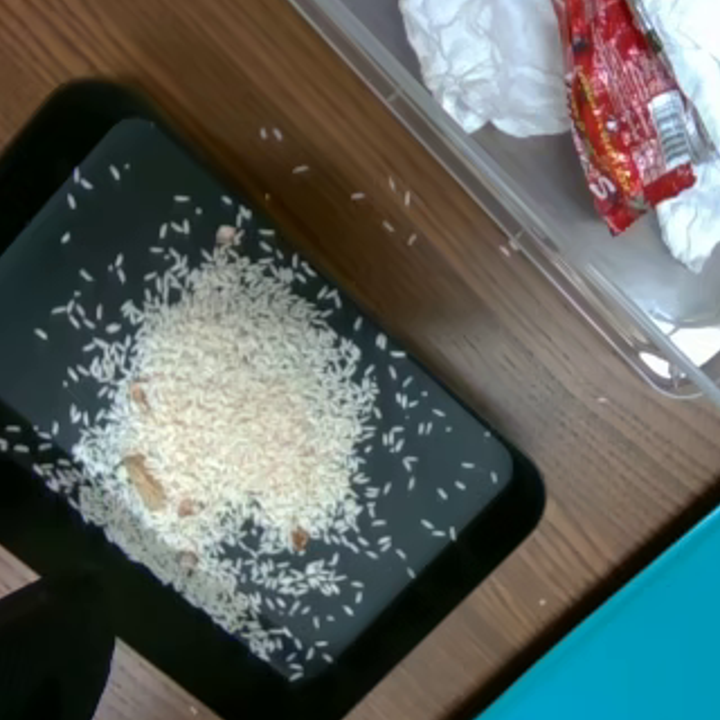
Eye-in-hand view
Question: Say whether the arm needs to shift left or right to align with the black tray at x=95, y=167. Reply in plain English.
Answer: Left, no doubt.

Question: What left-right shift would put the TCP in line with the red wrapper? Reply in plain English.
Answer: Maybe 74 millimetres right.

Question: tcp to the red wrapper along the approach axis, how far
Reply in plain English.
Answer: 256 millimetres or so.

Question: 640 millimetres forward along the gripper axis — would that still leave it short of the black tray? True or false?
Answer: false

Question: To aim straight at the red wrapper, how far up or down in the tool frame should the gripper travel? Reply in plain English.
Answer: It's 16 millimetres up.

